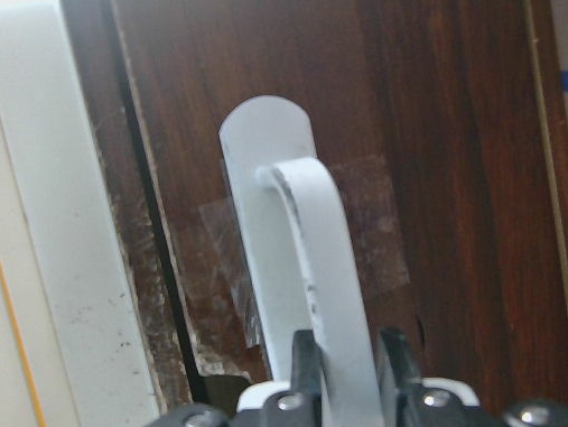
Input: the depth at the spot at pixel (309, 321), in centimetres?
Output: 16.1 centimetres
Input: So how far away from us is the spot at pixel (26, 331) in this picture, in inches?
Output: 7.7 inches
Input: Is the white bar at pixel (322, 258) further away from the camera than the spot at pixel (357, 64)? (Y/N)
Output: N
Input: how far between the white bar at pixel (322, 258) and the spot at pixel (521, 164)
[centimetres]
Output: 13.8 centimetres
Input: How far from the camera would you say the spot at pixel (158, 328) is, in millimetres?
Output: 202 millimetres
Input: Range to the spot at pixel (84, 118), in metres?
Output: 0.196 metres
